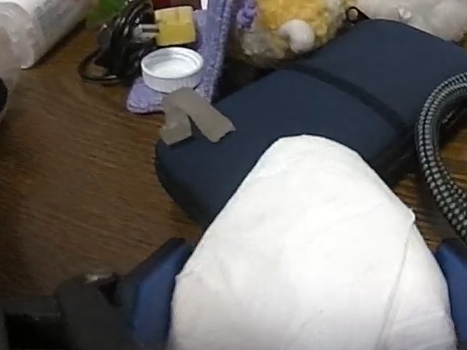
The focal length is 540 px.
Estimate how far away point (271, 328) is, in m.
0.10
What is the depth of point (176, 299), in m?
0.11
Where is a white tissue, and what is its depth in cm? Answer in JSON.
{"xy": [314, 290], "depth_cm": 10.5}
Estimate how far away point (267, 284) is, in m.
0.11
